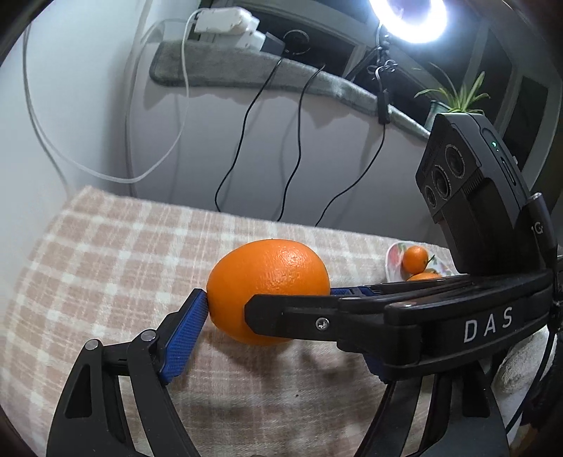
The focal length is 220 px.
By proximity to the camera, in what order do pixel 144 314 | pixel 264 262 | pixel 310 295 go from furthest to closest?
pixel 144 314
pixel 264 262
pixel 310 295

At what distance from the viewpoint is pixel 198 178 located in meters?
0.402

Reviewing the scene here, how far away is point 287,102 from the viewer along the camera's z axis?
322 mm

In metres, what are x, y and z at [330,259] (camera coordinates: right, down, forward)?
(0.061, 0.030, 0.243)

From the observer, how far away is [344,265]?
24.4 centimetres

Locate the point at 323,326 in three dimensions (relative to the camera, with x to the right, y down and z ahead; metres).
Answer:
(0.017, 0.034, 0.072)

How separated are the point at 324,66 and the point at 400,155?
84.1 cm

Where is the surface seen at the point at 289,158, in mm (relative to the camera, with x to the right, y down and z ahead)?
(23, -147, 402)

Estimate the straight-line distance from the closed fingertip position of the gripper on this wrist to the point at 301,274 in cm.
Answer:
2.7

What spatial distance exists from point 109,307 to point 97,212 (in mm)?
119

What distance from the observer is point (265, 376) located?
0.132 meters

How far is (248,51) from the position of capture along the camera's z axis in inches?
9.86

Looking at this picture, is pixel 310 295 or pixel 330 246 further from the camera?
pixel 330 246

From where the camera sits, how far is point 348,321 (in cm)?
6.3

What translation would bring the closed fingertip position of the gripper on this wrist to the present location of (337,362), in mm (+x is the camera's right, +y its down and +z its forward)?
(51, 74, 23)

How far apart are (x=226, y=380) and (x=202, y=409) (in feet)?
0.094

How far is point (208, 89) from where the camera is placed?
11.23 inches

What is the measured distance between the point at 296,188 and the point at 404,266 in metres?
0.278

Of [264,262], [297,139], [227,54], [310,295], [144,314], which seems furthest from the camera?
[297,139]

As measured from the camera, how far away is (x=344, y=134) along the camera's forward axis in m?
0.374

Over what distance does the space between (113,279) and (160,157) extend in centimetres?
29.6

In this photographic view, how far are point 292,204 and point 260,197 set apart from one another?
2.86 inches

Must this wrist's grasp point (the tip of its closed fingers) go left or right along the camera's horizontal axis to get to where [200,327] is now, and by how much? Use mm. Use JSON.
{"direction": "left", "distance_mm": 39}

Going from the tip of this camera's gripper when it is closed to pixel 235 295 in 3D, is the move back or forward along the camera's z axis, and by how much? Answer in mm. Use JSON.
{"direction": "back", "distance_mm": 27}

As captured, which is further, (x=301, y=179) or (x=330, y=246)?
(x=301, y=179)

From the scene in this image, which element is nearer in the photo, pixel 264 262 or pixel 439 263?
pixel 264 262

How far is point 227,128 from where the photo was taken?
1.125 ft
